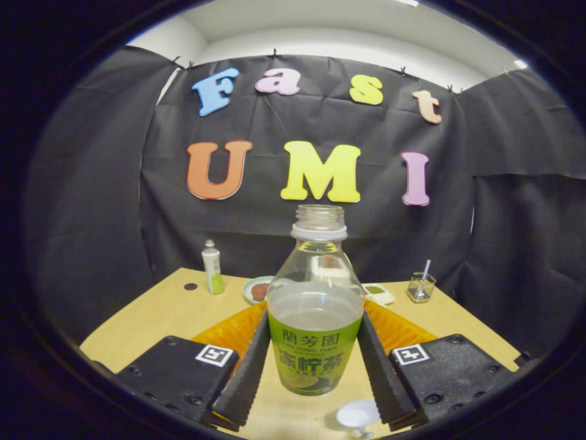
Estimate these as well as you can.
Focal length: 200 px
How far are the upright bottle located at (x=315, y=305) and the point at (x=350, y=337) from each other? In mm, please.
38
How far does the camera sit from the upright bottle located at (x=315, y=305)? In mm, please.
97
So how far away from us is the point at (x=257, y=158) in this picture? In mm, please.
813
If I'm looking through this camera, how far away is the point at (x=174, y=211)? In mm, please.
803
